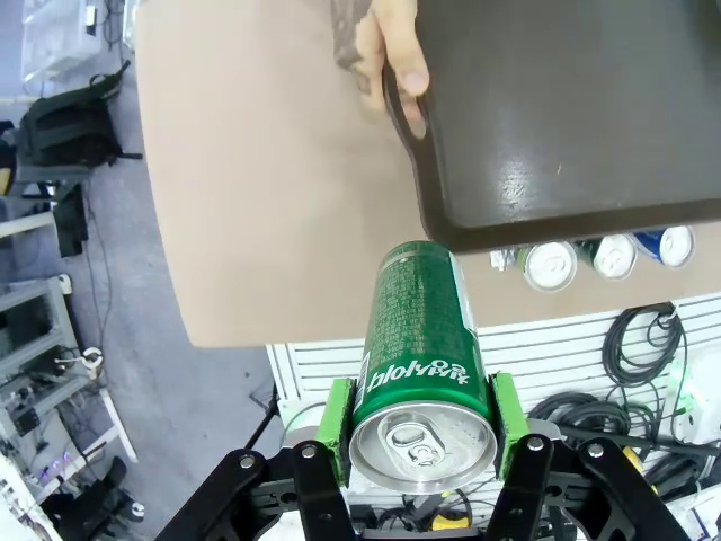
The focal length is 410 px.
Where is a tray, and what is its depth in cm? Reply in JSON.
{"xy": [571, 112], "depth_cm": 30.7}
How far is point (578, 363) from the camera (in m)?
0.69
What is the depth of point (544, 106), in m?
0.31
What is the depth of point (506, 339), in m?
0.70
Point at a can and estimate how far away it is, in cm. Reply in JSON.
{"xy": [424, 438], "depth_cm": 11.6}
